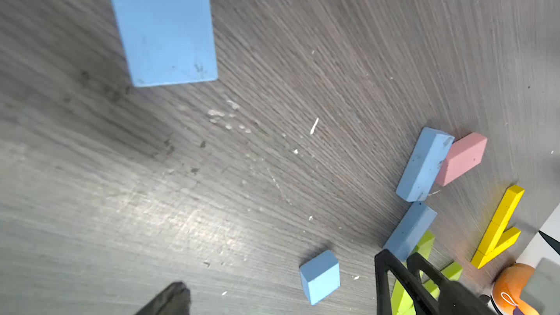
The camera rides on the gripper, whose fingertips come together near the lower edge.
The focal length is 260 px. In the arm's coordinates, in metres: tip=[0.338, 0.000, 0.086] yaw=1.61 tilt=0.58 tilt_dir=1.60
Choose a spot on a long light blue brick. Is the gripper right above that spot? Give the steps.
Long light blue brick: pixel (159, 2)
Spot straight below the gripper: (240, 194)
Gap right in the picture ≈ -0.022 m
Gap up in the picture ≈ 0.090 m
Picture right, in the arm's axes = (cos(yaw), sin(yaw)) = (cos(1.61), sin(1.61)) = (-0.039, 0.999)
Picture up, in the arm's axes = (-sin(yaw), cos(yaw)) = (-0.999, -0.039)
Move = gap right · picture right + gap up · picture up = -0.022 · (-0.039, 0.999) + 0.090 · (-0.999, -0.039) = (-0.089, -0.025) m
Goal = tip + move = (0.338, 0.000) + (-0.089, -0.025) = (0.249, -0.025) m
Length of the move = √((-0.089)² + (-0.025)²) = 0.092 m
Lined up (within 0.02 m)? 0.092 ≥ 0.02, so no
